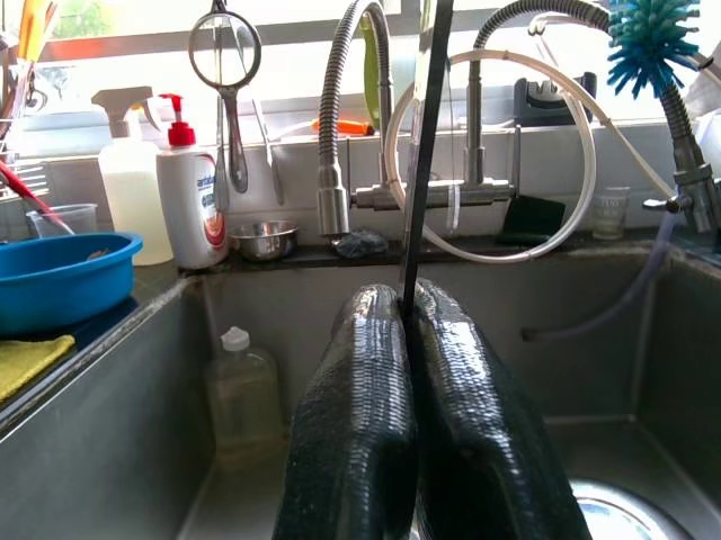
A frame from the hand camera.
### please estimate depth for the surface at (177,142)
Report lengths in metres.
0.492 m

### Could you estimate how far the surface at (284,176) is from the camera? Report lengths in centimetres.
54.5 cm

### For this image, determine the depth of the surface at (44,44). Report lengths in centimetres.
53.4 cm

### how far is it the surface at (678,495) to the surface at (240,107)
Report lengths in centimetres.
62.6 cm

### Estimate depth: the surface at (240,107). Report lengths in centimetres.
52.3 cm

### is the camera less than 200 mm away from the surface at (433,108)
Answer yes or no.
yes

